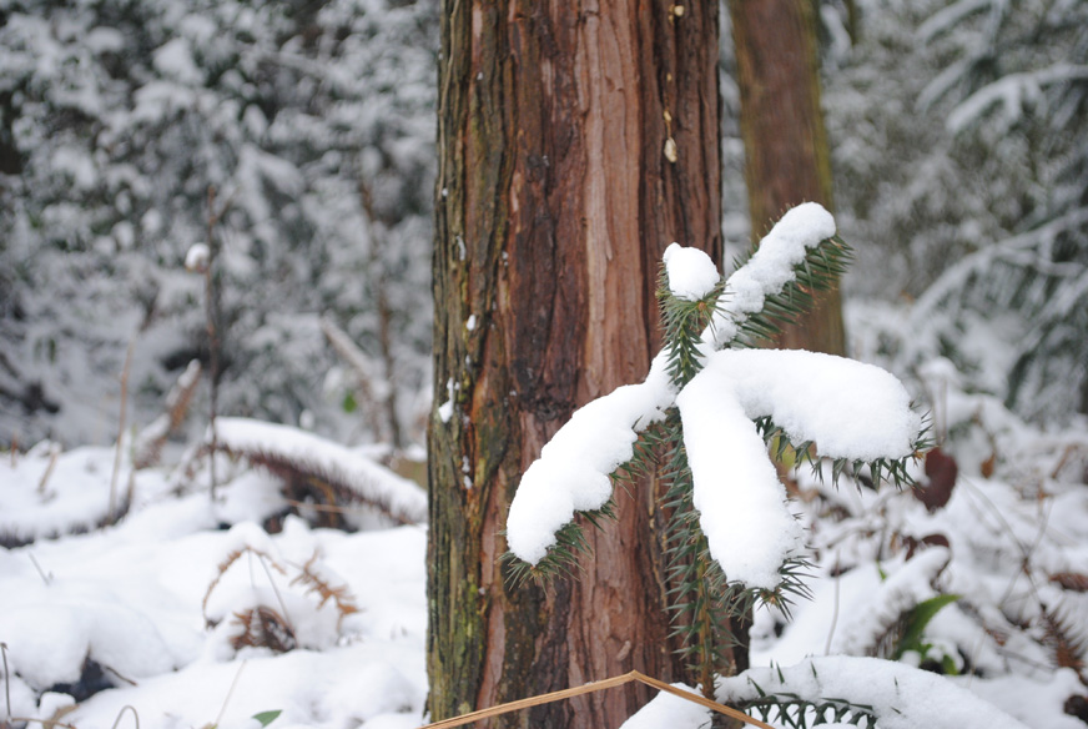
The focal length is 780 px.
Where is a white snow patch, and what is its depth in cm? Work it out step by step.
Location: (736, 484)
Edge pixels: (699, 375), (769, 587)
Size in pixels = √((769 - 699)² + (587 - 375)²) = 223 px
Actual size ≈ 14.3 cm
Depth = focal length · actual size / size in pixels = 780 · 14.3 / 223 = 50.0 cm
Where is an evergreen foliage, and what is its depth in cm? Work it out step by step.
Location: (668, 453)
Edge pixels: (694, 674), (810, 247)
Size in pixels = √((810 - 694)² + (674 - 247)²) = 442 px
Actual size ≈ 35.7 cm
Depth = focal length · actual size / size in pixels = 780 · 35.7 / 442 = 63.0 cm
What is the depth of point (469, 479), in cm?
88.5
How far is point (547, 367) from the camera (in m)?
0.85
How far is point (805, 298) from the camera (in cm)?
64.3
